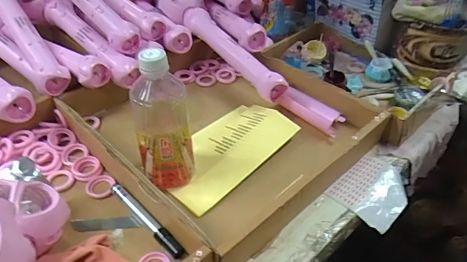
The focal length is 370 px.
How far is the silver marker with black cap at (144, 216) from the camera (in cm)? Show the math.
Endpoints: (114, 184), (182, 257)
Physical span ≈ 12.1 cm
Apparent span = √((182 − 114)² + (257 − 184)²) = 100 px
Distance from the camera = focal length × physical span ÷ apparent span = 370 × 12.1 ÷ 100 = 44.8 cm
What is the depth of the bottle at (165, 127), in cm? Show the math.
Endpoints: (150, 48), (173, 188)
Physical span ≈ 17.5 cm
Apparent span = √((173 − 150)² + (188 − 48)²) = 142 px
Distance from the camera = focal length × physical span ÷ apparent span = 370 × 17.5 ÷ 142 = 45.6 cm
